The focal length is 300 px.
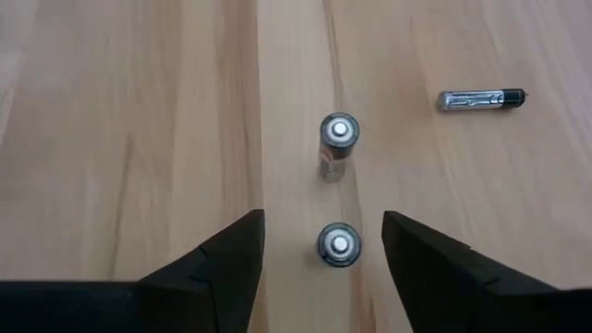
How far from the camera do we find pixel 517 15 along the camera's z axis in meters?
0.179

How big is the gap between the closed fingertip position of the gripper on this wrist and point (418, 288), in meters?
0.039

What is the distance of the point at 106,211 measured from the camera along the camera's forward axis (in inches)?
5.65

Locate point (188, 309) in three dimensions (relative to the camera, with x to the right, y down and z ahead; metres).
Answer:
(-0.017, 0.022, 0.047)

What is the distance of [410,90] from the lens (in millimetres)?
163

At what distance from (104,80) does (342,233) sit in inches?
6.26

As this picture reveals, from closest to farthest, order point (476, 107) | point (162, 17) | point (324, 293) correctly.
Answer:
point (324, 293) < point (476, 107) < point (162, 17)

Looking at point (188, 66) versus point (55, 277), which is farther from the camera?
point (188, 66)

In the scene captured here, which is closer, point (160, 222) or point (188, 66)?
point (160, 222)

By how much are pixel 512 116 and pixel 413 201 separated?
75mm

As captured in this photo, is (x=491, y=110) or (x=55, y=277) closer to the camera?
(x=55, y=277)

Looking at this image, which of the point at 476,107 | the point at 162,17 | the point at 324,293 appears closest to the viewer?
the point at 324,293

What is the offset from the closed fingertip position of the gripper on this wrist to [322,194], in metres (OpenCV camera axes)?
(0.001, -0.006, 0.037)

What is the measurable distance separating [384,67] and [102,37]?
0.166 meters

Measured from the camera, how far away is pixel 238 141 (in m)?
0.155

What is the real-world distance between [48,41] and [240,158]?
0.456ft

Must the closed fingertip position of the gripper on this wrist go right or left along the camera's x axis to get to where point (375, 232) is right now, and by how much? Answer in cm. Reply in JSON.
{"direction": "right", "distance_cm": 2.6}

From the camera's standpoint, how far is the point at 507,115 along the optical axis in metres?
0.159

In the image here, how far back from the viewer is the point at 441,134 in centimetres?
15.5

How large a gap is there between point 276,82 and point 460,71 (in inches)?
4.08

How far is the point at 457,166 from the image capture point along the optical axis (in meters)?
0.150

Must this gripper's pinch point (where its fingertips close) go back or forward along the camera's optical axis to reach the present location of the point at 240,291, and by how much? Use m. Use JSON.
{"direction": "back", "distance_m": 0.035}

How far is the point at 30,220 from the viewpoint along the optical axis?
0.467 feet

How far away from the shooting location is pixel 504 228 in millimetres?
141

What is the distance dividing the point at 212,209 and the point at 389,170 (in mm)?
89

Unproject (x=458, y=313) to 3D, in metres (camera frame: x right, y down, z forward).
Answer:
(0.035, 0.031, 0.065)

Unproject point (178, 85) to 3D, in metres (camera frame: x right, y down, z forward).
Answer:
(-0.066, -0.046, 0.165)
